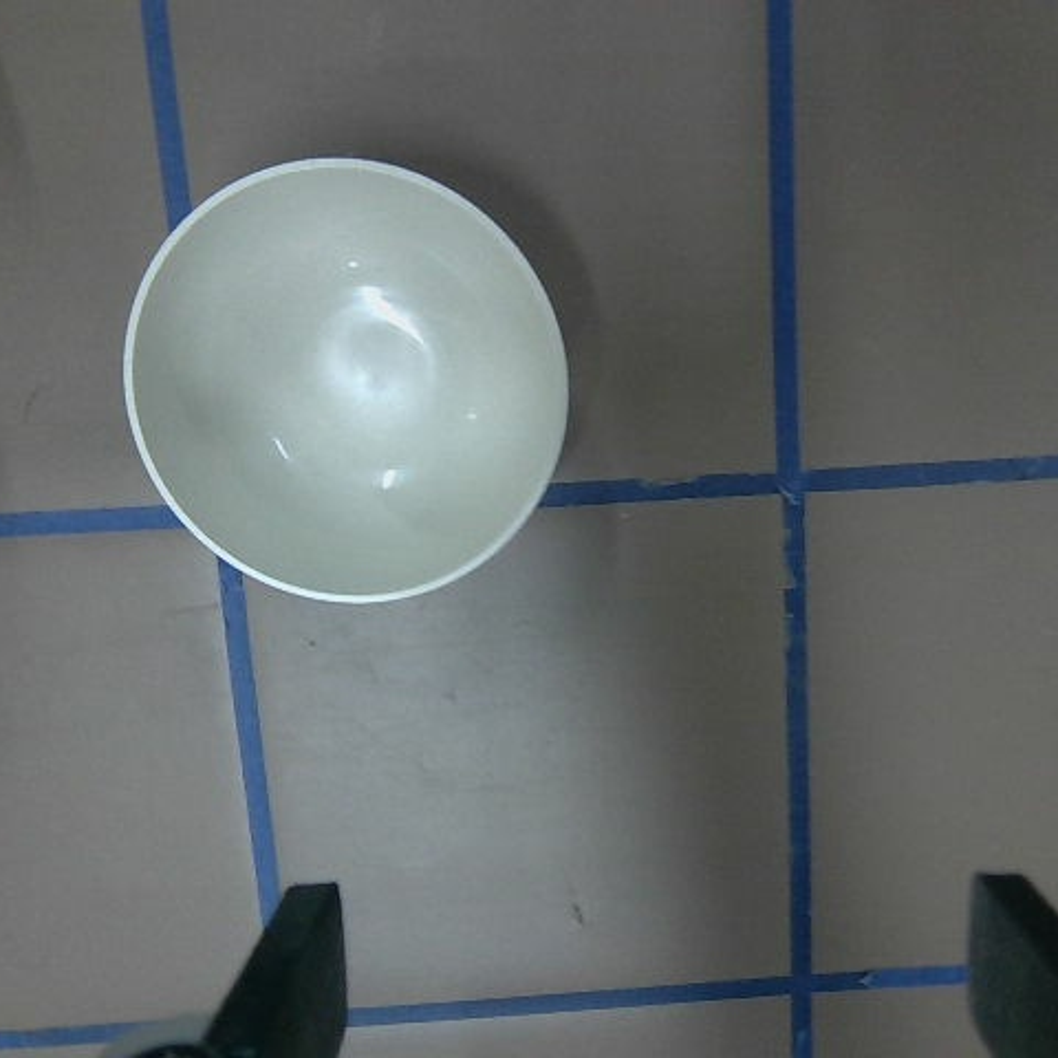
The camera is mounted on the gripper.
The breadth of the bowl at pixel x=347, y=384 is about 0.149 metres.
